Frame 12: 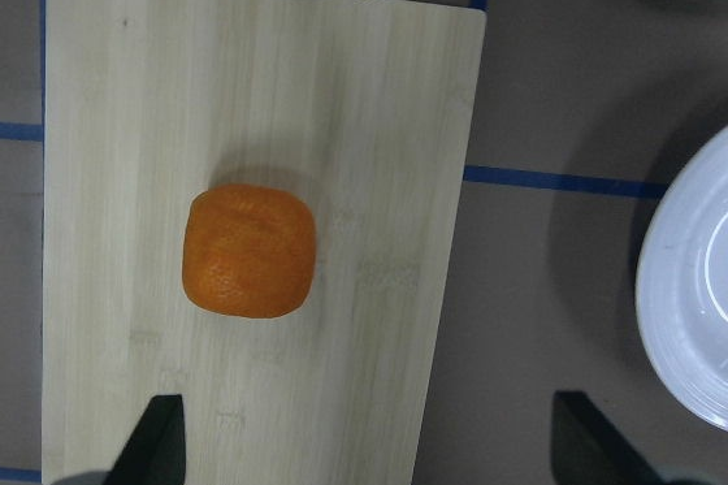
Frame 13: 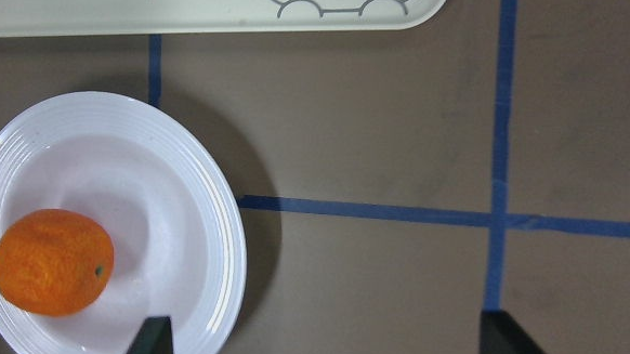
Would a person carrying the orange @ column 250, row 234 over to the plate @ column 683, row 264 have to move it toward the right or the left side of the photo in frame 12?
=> Right.
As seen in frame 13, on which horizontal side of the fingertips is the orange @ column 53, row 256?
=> Left.
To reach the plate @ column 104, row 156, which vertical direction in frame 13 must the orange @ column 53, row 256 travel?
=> Up.
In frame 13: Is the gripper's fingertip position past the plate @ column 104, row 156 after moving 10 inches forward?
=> Yes.
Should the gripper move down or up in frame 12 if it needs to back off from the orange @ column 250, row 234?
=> Down.
